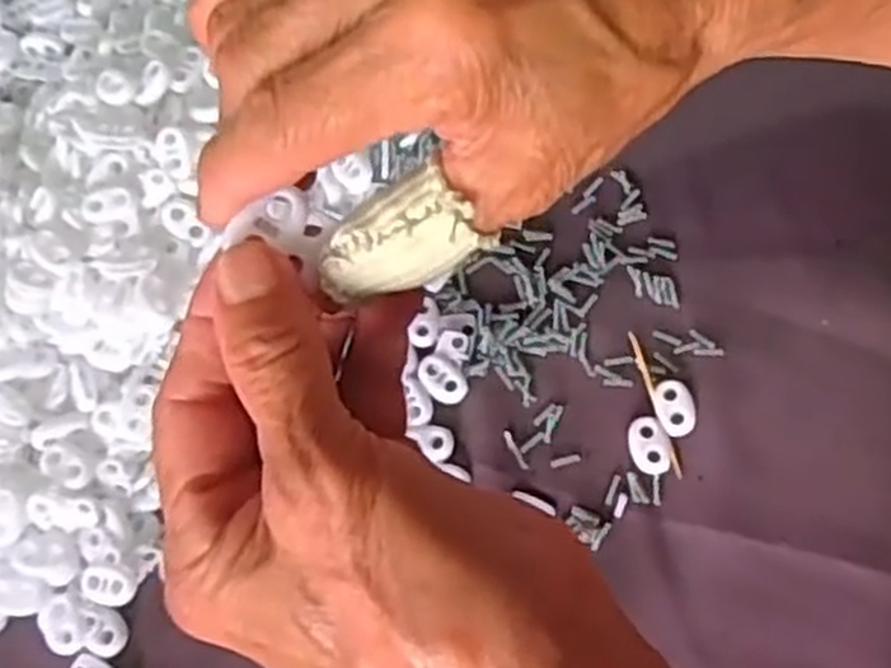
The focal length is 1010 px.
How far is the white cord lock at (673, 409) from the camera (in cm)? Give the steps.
Opposite edges: (674, 379), (674, 439)
Physical span ≈ 2.4 cm
Span in pixels = 439 - 379 = 60 px
Distance = focal length * physical span / span in pixels = 1010 * 2.4 / 60 = 40.4 cm
